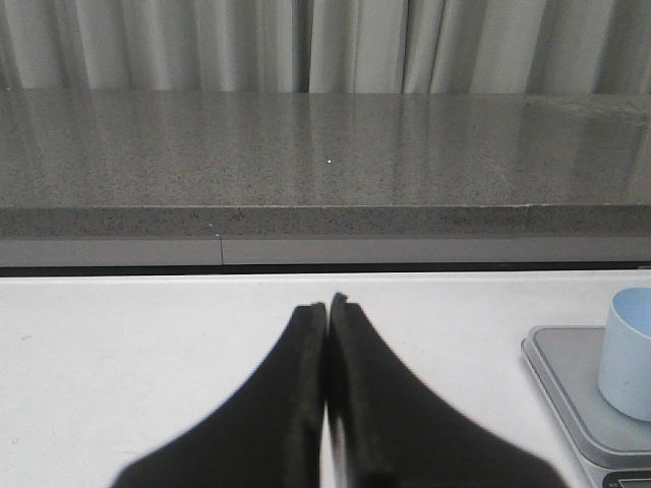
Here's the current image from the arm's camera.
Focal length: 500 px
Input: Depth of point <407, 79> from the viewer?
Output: It's about 1.159 m away.
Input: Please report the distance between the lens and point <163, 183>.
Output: Its depth is about 0.643 m.
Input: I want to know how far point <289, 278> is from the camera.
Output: Its depth is about 0.622 m.
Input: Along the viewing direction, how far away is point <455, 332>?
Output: Around 0.532 m.
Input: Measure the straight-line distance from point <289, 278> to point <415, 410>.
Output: It comes to 0.553 m.
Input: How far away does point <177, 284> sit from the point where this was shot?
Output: Estimated at 0.606 m.
